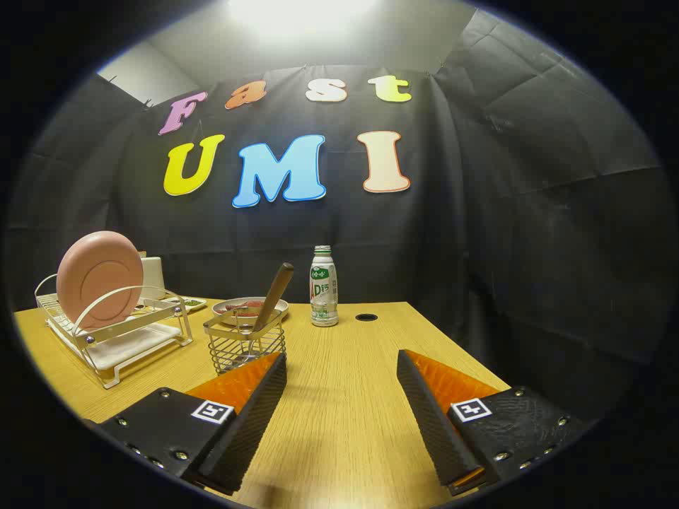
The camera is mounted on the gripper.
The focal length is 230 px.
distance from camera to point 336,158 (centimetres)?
75.5 centimetres.
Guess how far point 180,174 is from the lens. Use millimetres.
753 millimetres.
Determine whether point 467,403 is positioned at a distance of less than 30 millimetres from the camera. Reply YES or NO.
NO.
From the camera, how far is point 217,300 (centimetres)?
72.2 centimetres.
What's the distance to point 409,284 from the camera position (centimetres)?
74.0 centimetres.
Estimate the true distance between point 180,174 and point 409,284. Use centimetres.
104.0 centimetres.
